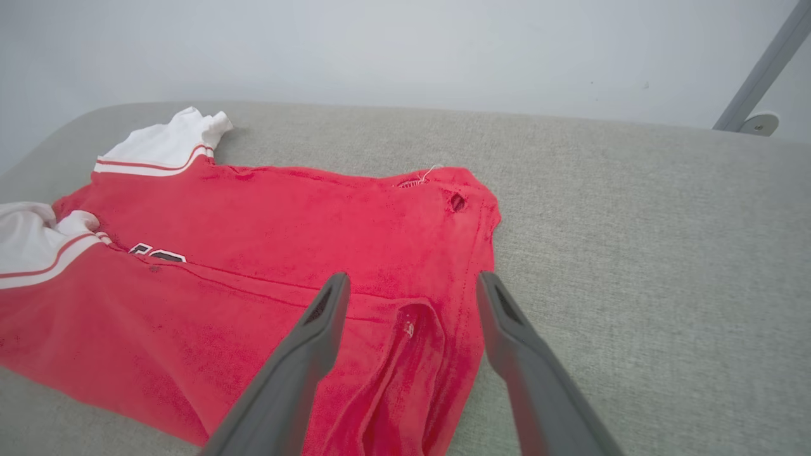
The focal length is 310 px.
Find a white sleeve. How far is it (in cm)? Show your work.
Pixel: (161, 147)
Edge pixels: (109, 172), (229, 120)
Size in pixels = √((229 - 109)² + (172 - 120)²) = 131 px
True size ≈ 13.2 cm
Depth = focal length · true size / size in pixels = 310 · 13.2 / 131 = 31.2 cm
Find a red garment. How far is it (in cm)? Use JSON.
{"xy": [266, 225], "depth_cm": 25.4}
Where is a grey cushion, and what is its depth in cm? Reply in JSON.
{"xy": [654, 230], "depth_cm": 21.4}
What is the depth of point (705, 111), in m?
0.404
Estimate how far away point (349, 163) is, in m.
0.297
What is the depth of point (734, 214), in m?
0.216
